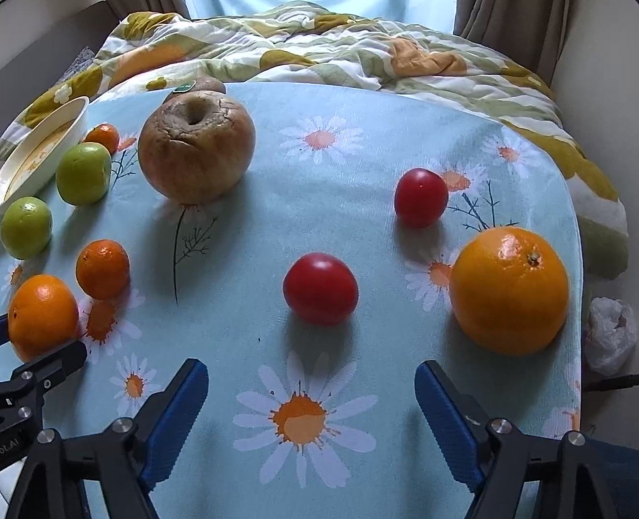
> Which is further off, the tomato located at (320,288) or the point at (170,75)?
the point at (170,75)
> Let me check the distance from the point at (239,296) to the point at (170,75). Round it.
~0.79 m
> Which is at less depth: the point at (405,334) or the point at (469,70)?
the point at (405,334)
